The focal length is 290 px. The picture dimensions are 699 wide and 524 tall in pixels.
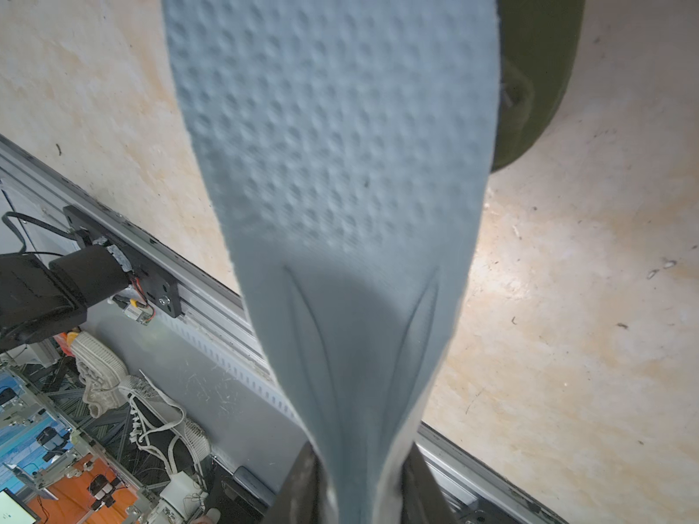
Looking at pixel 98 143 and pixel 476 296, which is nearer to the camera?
pixel 476 296

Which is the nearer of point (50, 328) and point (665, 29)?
point (665, 29)

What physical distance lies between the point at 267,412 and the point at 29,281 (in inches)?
11.93

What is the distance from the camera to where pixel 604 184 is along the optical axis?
132 mm

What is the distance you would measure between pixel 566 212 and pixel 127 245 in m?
0.46

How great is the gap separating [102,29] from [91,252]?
23.9 centimetres

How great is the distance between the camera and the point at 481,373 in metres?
0.21

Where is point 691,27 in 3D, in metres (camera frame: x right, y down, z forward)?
(0.121, -0.077, 0.102)

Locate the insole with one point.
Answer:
(337, 181)

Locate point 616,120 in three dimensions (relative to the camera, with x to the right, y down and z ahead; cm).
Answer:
(11.3, -5.5, 12.1)

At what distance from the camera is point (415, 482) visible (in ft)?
0.23

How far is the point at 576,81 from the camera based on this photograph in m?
0.12

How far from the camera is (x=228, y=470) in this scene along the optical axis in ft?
2.18

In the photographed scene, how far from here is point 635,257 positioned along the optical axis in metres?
0.14

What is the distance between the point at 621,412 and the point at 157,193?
427 mm

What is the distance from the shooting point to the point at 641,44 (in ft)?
0.36

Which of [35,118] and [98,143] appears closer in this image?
[98,143]

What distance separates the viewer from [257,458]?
1.733ft
